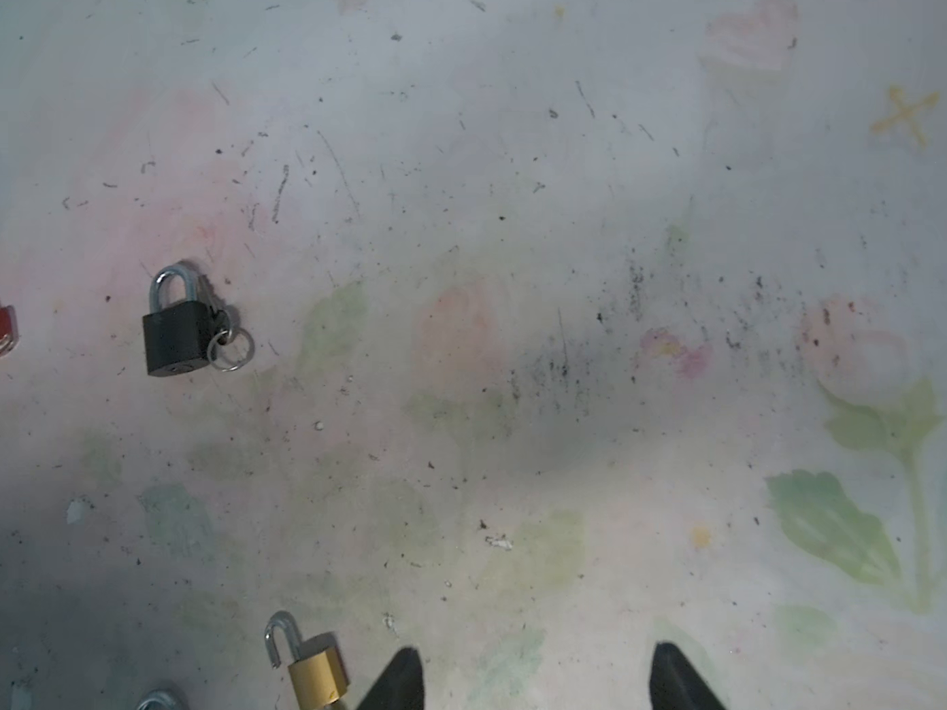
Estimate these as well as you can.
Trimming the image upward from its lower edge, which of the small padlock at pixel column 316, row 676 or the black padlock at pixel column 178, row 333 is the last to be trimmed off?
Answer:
the black padlock
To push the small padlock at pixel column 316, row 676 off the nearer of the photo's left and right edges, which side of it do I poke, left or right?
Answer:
right
